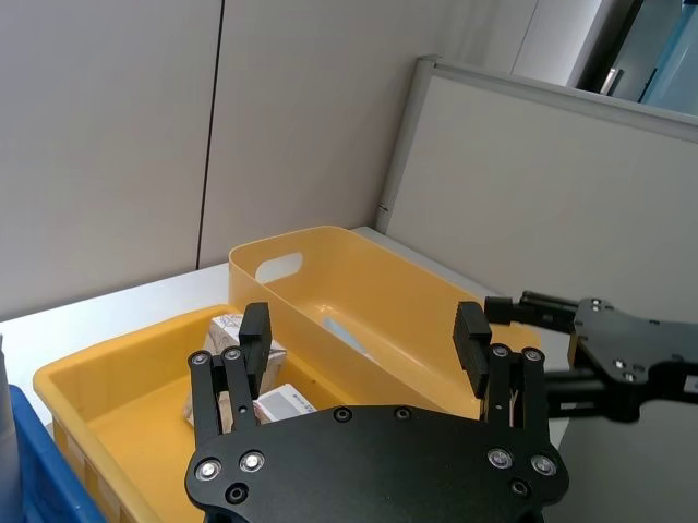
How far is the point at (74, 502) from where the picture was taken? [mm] About 239 mm from the camera.
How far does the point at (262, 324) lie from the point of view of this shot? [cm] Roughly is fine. The point at (262, 324) sits about 17 cm away.
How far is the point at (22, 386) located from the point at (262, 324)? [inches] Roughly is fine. 12 in or so.
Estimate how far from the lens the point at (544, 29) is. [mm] The camera is 953 mm from the point at (544, 29).
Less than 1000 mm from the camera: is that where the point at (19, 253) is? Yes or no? yes
